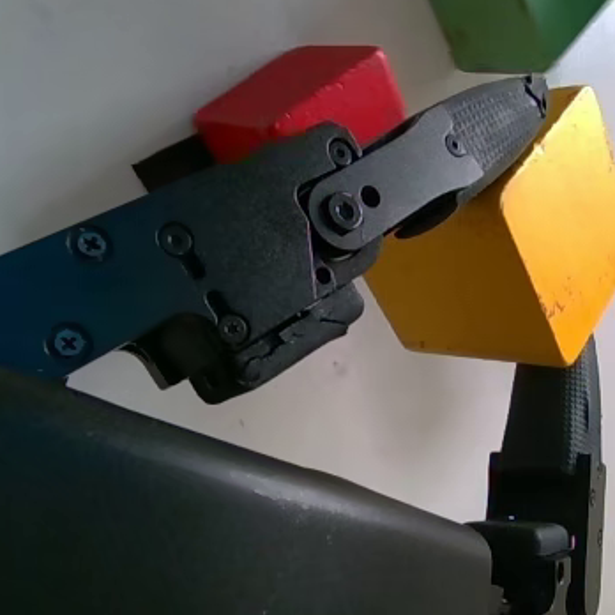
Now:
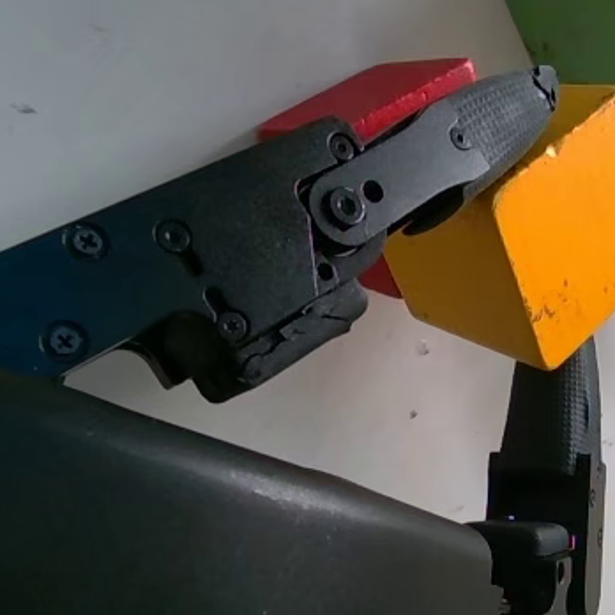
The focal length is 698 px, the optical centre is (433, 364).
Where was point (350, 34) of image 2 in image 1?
[278, 20]
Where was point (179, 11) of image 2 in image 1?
out of view
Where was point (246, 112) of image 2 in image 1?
[182, 91]
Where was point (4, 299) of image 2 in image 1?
on the gripper
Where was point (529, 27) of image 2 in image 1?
[444, 16]
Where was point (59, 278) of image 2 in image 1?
on the gripper
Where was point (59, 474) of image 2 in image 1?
on the gripper
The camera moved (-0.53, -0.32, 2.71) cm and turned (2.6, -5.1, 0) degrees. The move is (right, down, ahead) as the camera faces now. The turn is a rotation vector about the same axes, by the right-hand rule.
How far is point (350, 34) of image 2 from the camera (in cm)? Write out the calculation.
Match in image 1: (278, 20)
Lens distortion: small
Without the rotation = (278, 20) rotated by (-2.6, 5.1, 0) degrees = (345, 63)
Shift in y = 63 − 34 = 29 px
Pixels from centre = 63 − 364 = -301 px
Depth = (focal length × move down − pixels from centre × move ahead) / shift = (698 × (-0.32) − (-301) × 2.71) / 29 = (-223.36 − (-815.71)) / 29 = 592.35 / 29 = 20.4 cm
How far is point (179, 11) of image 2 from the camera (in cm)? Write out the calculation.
Match in image 1: out of view, so can't triangulate
Estimated depth ≈ 17.1 cm
